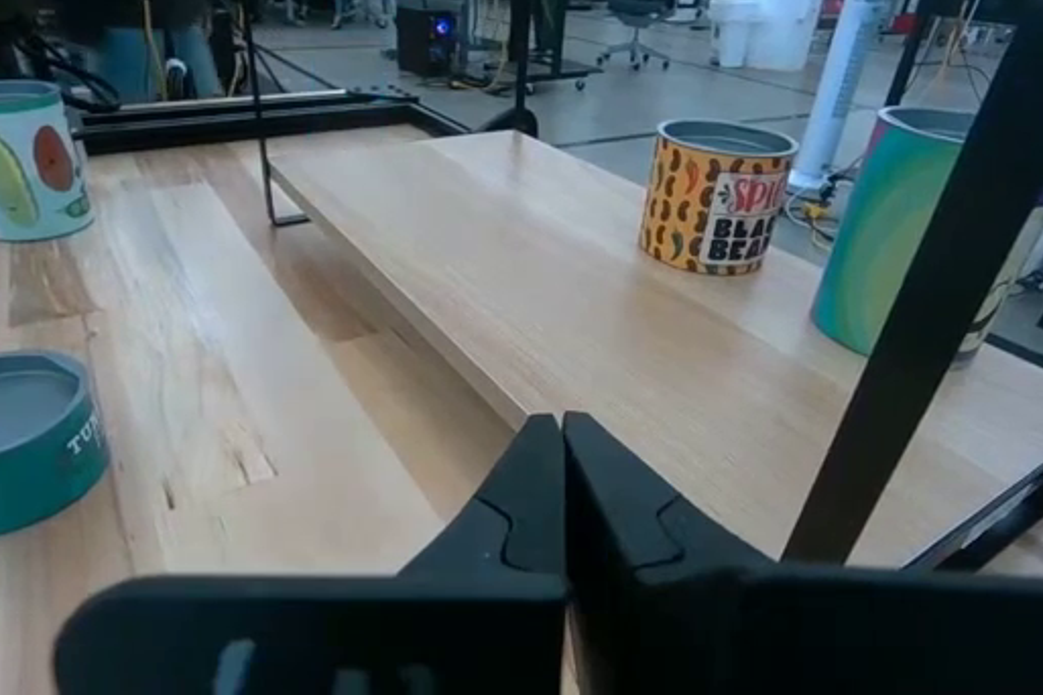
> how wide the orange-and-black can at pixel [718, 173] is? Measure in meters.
Probably around 0.061 m.
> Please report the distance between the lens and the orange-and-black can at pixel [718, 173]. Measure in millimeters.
300 mm, roughly.
